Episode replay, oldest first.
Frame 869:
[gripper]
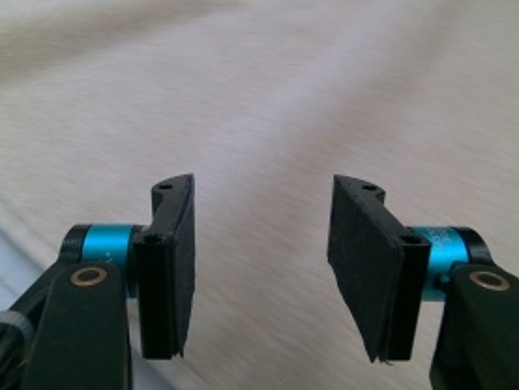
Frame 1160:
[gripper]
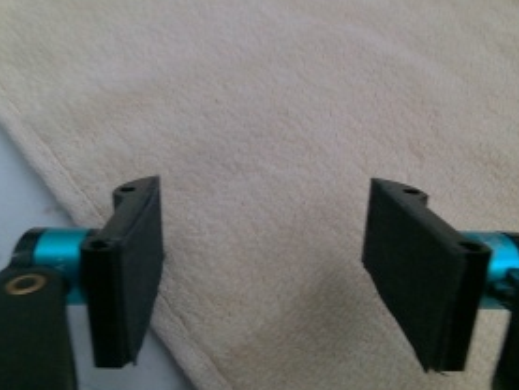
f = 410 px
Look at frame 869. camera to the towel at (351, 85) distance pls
18.9 cm
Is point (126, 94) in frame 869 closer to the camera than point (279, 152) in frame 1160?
no
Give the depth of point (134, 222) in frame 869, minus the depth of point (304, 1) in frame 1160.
-2.1 cm
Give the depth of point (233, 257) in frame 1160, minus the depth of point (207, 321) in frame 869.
-3.1 cm
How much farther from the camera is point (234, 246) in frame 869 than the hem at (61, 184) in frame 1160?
3.3 cm
